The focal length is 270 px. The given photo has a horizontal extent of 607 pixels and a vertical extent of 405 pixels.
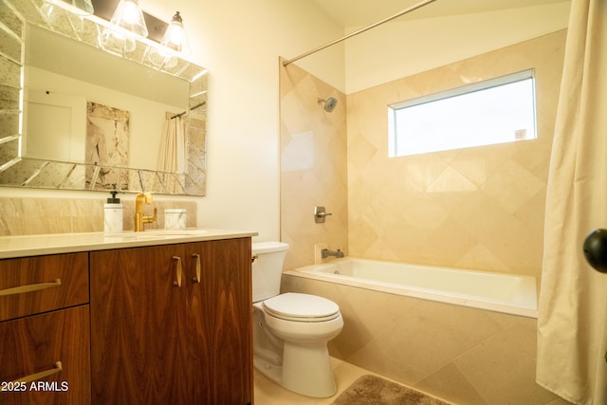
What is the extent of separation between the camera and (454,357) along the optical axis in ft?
4.57

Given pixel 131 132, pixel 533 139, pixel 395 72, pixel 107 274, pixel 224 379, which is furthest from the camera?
pixel 395 72

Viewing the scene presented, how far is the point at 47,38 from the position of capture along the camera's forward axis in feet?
3.70

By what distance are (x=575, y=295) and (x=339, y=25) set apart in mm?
2845

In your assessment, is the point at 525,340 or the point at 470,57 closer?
the point at 525,340

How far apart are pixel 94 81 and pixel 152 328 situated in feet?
3.70

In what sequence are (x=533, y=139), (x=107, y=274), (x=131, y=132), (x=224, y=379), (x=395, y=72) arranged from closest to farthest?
(x=107, y=274) → (x=224, y=379) → (x=131, y=132) → (x=533, y=139) → (x=395, y=72)

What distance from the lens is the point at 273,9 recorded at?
2.10m

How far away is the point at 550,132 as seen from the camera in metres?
1.82

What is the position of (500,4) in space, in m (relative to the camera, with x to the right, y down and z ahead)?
(1.42, -1.43, 1.96)

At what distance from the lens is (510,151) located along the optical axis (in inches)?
77.1

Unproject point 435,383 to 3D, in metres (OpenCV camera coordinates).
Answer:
(0.70, 0.96, 1.45)

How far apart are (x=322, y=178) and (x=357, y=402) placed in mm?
1653

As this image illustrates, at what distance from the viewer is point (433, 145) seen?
2.37 meters

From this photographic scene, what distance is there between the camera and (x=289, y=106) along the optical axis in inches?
86.4

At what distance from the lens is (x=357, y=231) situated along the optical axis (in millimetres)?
2703

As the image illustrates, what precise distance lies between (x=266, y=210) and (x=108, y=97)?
1102mm

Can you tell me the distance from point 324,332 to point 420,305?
0.55 meters

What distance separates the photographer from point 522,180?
1909 mm

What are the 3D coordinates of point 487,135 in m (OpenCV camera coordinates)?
(1.44, -0.53, 2.12)

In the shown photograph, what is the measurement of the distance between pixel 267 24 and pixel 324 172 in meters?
1.25

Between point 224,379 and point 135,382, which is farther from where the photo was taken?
point 224,379

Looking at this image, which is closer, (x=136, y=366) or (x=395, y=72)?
(x=136, y=366)
